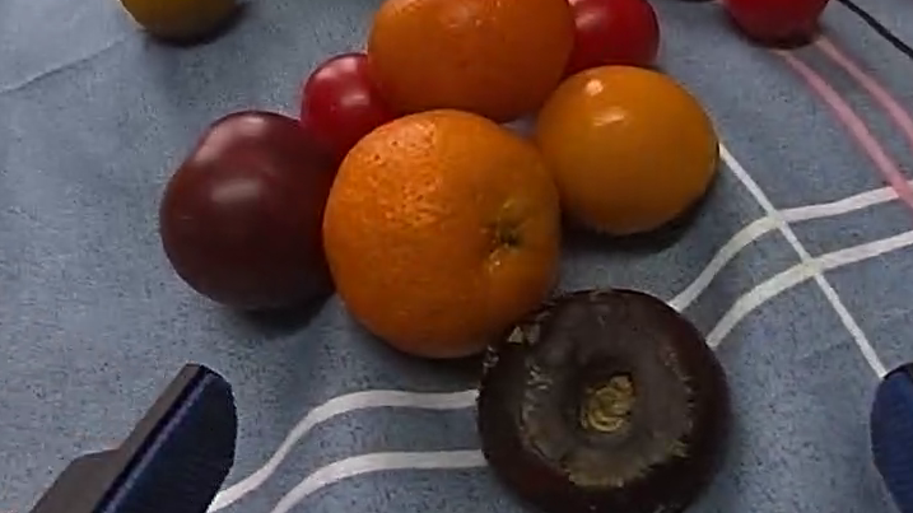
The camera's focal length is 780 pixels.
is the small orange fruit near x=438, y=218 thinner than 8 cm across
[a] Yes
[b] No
a

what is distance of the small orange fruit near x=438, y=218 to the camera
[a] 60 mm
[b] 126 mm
b

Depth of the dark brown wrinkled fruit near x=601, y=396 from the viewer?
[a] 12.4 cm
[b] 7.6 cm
a

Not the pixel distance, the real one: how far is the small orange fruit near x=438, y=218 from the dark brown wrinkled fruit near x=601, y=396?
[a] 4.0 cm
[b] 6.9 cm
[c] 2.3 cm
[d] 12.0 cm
a

